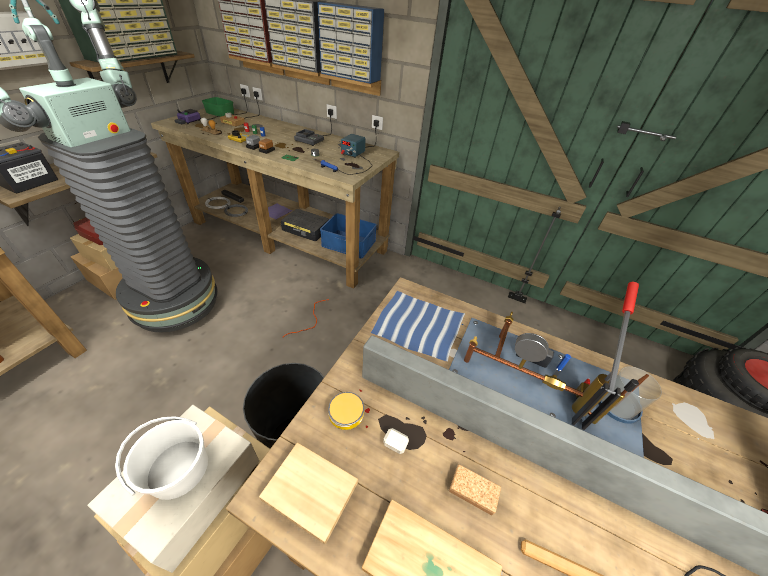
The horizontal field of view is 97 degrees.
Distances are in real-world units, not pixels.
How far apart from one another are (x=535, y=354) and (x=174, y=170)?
309.1 centimetres

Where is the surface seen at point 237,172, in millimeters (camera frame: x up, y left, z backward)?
(1118, 1418, -3275)

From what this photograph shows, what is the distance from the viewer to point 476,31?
6.075 feet

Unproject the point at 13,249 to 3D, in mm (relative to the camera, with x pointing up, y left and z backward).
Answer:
(237, 2284, -2086)

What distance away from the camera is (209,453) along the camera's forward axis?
3.396 ft

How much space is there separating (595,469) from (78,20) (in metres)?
3.12

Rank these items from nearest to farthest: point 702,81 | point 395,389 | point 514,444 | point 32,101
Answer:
point 514,444
point 395,389
point 32,101
point 702,81

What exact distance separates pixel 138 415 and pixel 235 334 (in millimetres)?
655

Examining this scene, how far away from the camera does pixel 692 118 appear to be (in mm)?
1662

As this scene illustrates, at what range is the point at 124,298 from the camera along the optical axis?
2.06 m

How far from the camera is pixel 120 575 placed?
132.8 cm

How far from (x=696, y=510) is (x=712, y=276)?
6.268 ft

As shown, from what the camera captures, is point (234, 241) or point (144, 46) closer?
point (144, 46)

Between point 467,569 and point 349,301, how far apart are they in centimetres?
193.5

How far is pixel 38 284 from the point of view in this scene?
226.2 cm

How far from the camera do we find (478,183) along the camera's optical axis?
231.3 cm

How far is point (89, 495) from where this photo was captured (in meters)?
1.51

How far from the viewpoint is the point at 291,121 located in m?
2.71

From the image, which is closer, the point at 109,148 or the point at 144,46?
the point at 109,148

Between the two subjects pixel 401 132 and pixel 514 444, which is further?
pixel 401 132

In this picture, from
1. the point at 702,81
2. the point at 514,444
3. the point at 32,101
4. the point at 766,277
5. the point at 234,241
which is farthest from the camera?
the point at 234,241

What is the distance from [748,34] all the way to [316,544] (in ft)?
8.05

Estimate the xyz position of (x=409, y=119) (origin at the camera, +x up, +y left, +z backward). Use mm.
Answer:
(1130, -171, -2269)
